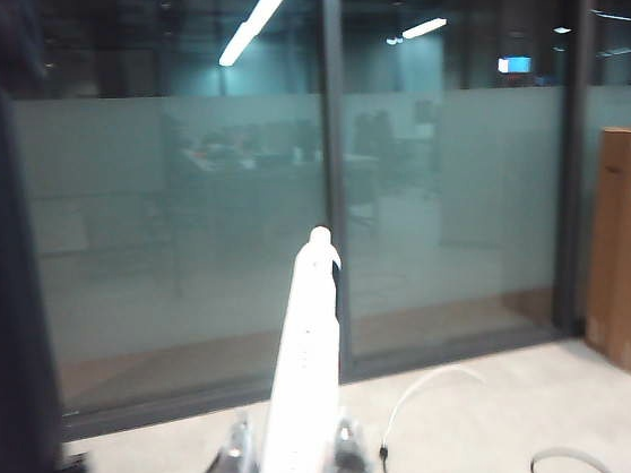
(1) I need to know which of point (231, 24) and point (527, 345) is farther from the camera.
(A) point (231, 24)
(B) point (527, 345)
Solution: B
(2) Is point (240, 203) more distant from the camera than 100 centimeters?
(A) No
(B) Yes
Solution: A
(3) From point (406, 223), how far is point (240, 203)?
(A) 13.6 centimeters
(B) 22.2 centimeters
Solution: B
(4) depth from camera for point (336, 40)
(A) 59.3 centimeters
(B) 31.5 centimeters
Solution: A
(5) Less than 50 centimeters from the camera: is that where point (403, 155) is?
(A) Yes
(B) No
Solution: B
